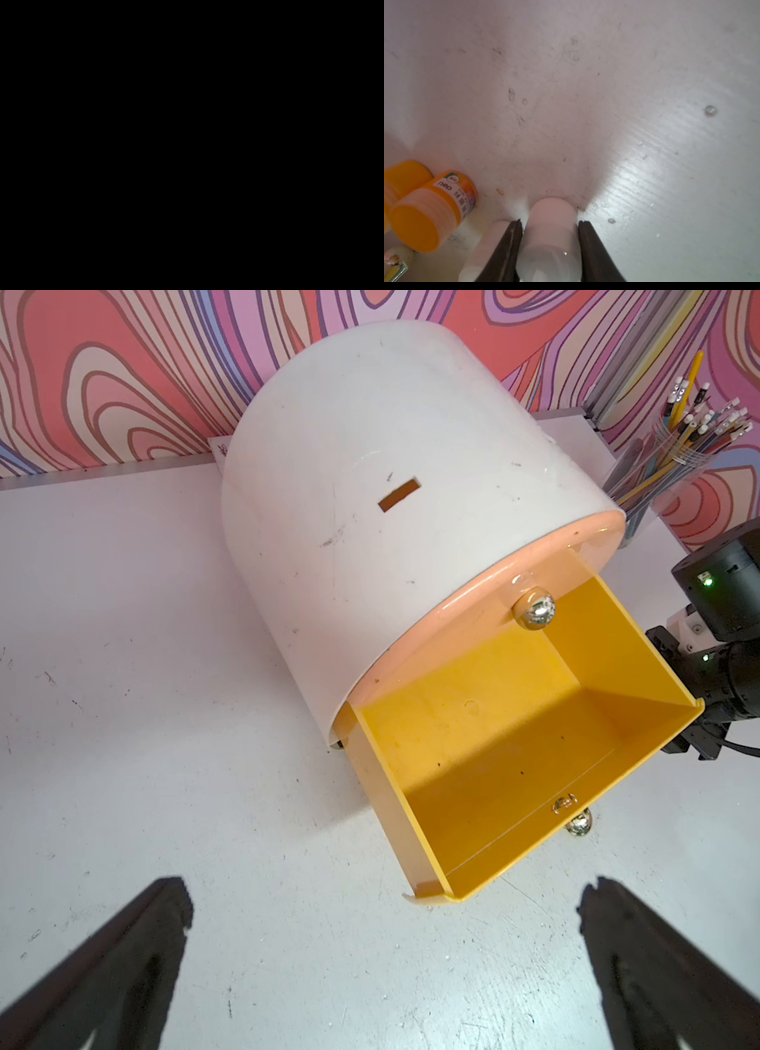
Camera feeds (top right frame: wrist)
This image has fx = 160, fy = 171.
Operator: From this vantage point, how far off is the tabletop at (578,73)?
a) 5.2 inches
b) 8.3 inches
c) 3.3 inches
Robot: c
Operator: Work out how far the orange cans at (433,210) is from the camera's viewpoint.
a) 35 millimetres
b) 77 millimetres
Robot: b
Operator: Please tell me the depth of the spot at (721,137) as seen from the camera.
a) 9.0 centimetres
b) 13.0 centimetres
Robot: a
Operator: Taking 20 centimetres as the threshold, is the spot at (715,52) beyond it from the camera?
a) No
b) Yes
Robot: a
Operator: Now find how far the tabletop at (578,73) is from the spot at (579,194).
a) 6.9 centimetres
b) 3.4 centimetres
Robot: a
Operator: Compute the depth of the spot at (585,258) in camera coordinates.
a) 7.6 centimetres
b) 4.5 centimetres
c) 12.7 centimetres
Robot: a
